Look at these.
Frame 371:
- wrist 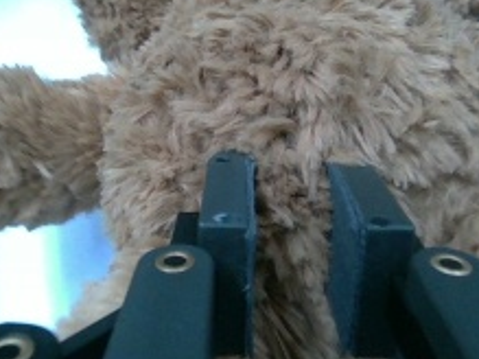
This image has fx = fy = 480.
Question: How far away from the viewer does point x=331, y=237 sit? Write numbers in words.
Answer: nine centimetres

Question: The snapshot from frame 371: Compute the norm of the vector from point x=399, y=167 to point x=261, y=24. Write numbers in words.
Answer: five centimetres

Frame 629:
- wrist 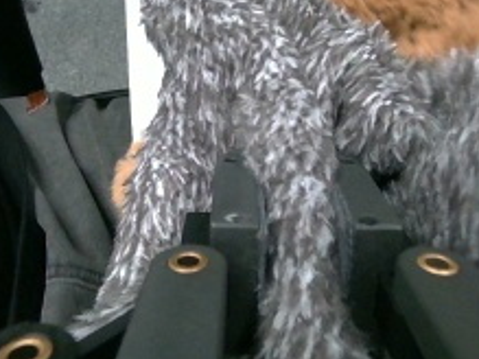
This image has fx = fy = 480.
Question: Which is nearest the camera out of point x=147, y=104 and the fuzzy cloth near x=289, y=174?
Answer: the fuzzy cloth near x=289, y=174

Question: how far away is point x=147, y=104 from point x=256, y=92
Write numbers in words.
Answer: thirteen centimetres

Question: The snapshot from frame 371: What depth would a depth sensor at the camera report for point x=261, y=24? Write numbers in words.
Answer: eleven centimetres

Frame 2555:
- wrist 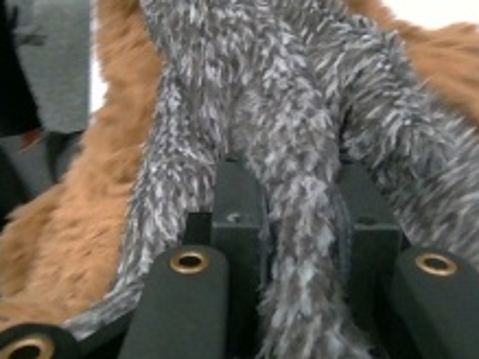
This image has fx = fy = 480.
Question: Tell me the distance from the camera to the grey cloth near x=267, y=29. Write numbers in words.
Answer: twelve centimetres

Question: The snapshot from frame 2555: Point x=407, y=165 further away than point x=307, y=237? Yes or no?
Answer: yes

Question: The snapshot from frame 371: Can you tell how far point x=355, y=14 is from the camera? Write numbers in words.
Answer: eleven centimetres

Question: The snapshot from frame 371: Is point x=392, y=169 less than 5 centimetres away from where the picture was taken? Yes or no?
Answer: no

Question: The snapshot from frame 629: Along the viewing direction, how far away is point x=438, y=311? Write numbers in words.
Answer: six centimetres

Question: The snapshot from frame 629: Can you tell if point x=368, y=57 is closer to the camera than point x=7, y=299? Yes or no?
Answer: yes

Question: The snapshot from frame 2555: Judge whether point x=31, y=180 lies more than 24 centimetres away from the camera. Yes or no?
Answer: yes

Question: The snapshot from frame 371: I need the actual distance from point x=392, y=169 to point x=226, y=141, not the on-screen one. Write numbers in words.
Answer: three centimetres

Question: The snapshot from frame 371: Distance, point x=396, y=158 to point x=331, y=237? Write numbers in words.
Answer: two centimetres

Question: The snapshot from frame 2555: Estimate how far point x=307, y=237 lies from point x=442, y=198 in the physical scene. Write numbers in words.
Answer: five centimetres

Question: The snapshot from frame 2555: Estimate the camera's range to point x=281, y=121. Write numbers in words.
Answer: ten centimetres

